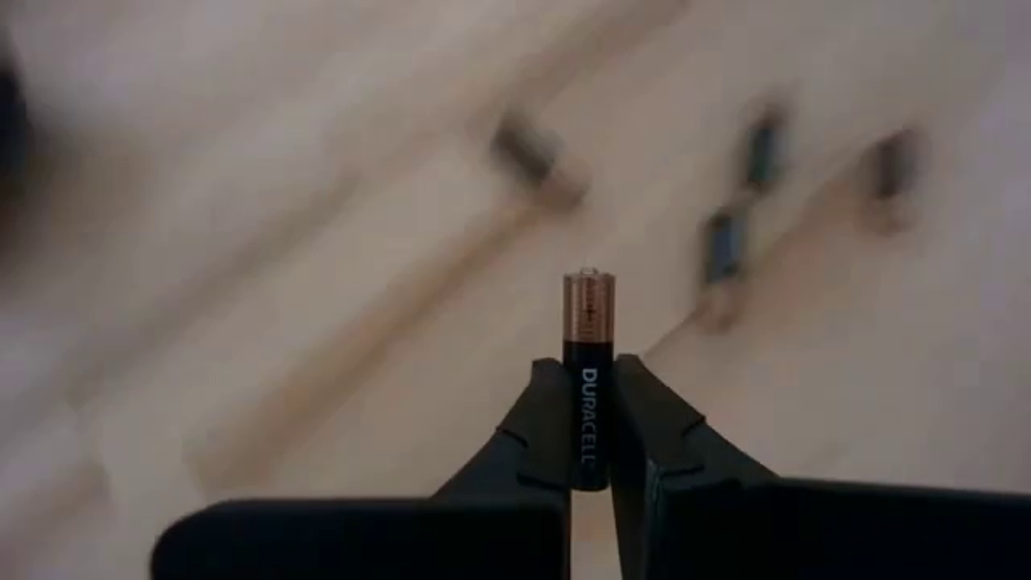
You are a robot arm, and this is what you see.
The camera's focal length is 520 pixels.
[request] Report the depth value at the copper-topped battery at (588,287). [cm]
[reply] About 9.9 centimeters.
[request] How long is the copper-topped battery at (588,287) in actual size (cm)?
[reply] About 1.4 centimeters.
